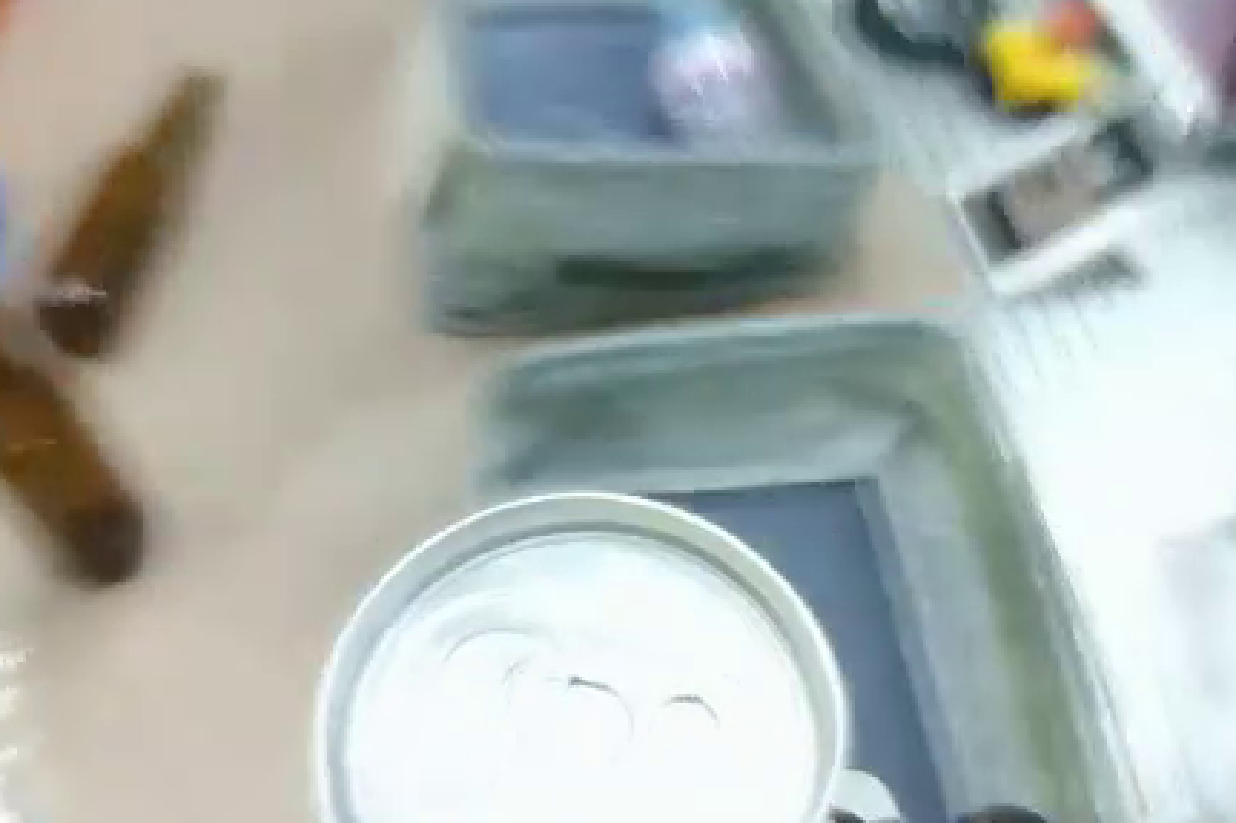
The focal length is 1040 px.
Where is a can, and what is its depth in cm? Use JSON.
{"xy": [586, 718], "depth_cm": 10.2}
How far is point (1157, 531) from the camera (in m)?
0.620
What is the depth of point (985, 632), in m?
0.428
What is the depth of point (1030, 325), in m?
0.702
